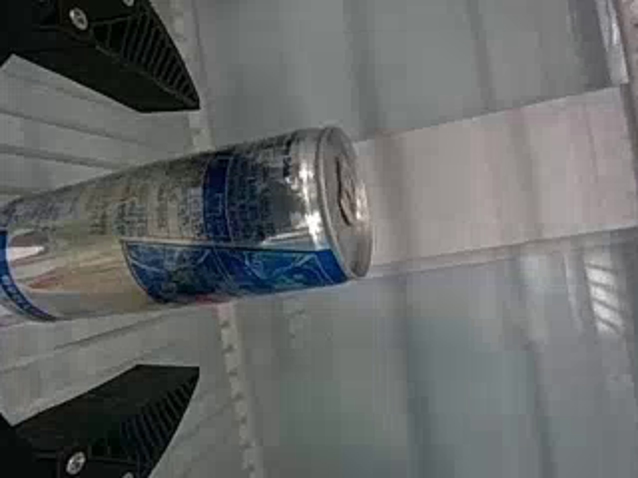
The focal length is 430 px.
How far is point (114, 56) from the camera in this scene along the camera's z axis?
126mm

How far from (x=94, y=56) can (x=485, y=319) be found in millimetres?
257

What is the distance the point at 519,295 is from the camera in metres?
0.27

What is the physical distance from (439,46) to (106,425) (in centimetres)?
27.8

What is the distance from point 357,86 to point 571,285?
0.20 metres

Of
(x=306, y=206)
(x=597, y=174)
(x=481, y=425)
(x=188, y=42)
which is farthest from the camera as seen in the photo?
(x=188, y=42)

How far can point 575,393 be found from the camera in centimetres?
26.5

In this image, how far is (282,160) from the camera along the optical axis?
12.9 centimetres

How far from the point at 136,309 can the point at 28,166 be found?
103 mm

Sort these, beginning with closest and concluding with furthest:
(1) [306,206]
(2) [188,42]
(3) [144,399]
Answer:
(1) [306,206] → (3) [144,399] → (2) [188,42]

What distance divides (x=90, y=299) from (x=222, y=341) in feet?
0.56

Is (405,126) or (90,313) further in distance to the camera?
(405,126)

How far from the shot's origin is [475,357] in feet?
0.94

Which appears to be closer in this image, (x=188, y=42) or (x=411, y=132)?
(x=411, y=132)

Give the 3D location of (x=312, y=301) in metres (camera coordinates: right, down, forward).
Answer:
(-0.004, 0.046, 0.322)

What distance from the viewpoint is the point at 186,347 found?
0.941 ft

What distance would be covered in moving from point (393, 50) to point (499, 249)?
0.504 feet

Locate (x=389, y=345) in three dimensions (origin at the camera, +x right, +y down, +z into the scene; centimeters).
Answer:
(5.1, 7.6, 30.5)

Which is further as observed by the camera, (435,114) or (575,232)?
(435,114)

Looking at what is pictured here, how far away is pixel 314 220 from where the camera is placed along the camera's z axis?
0.12 meters

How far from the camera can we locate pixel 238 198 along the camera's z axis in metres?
0.13

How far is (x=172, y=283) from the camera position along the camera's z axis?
5.63 inches

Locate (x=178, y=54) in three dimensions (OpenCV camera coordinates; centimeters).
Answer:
(-4.9, -6.4, 15.5)
